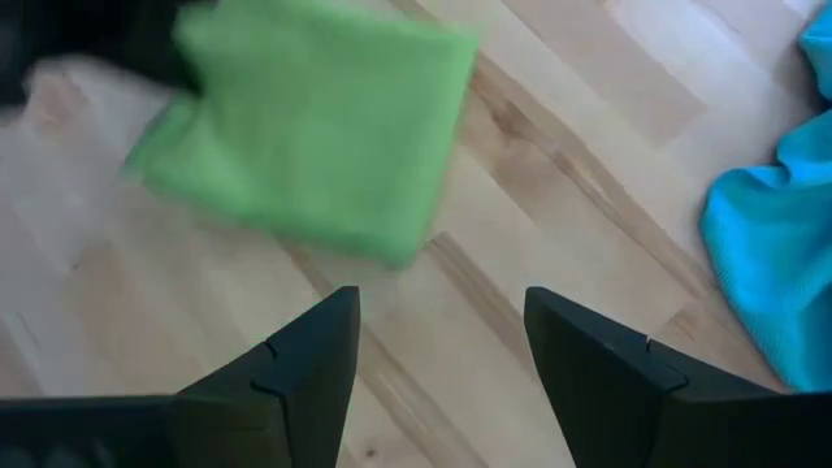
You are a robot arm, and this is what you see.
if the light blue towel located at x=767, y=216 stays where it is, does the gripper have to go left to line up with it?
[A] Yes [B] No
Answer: B
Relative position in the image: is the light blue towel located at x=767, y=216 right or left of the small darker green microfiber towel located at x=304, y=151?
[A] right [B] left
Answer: A
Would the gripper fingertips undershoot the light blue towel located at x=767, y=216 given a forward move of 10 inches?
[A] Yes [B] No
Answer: B
